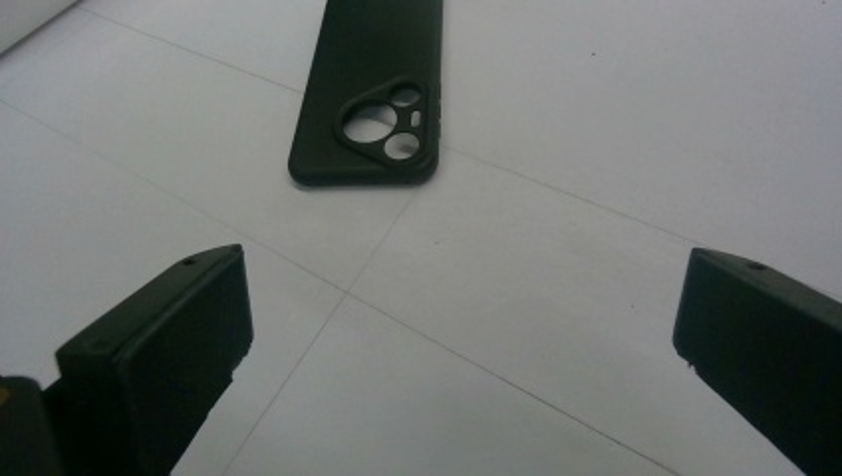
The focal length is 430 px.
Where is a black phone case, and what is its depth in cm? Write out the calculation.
Location: (378, 48)
Endpoints: (306, 91), (439, 94)
Apparent span = √((439 - 306)² + (94 - 91)²) = 133 px
Physical span ≈ 7.7 cm
Depth = focal length · physical span / apparent span = 430 · 7.7 / 133 = 24.9 cm
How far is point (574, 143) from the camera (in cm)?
22.2
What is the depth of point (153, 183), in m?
0.241
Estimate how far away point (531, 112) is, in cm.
23.5
